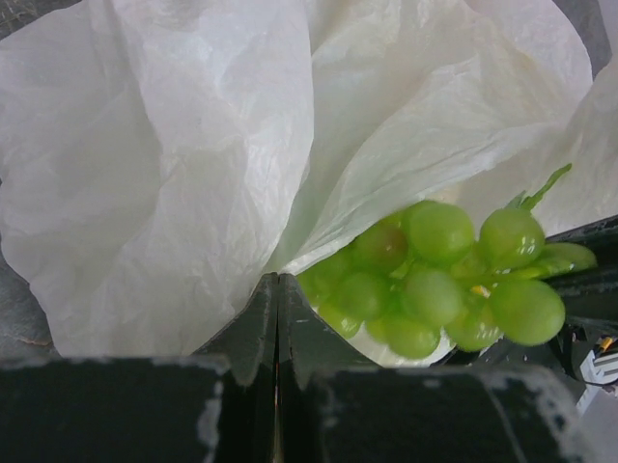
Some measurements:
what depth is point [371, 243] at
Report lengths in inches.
approx. 6.1 inches

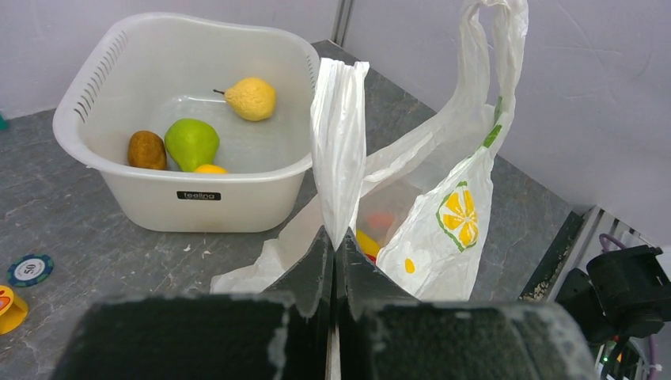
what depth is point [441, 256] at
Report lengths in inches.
approx. 11.5 inches

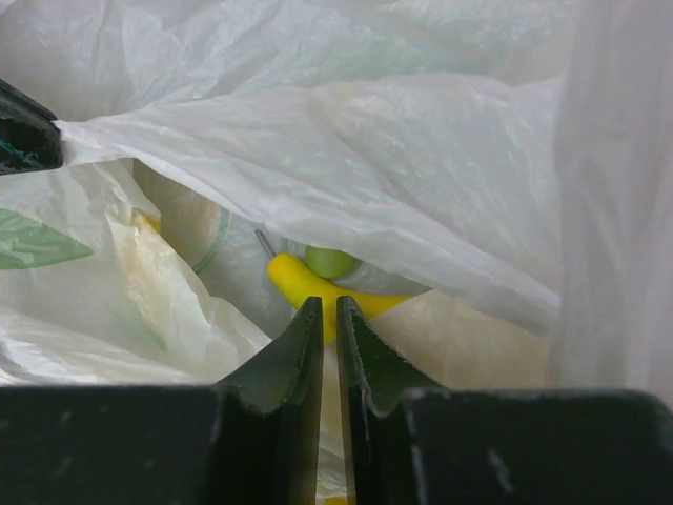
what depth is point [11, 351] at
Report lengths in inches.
approx. 5.7 inches

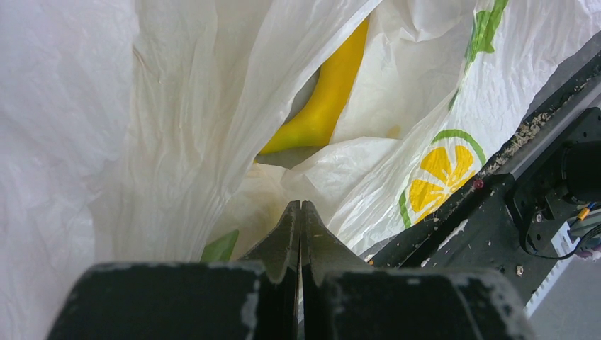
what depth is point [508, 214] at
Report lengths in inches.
approx. 11.7 inches

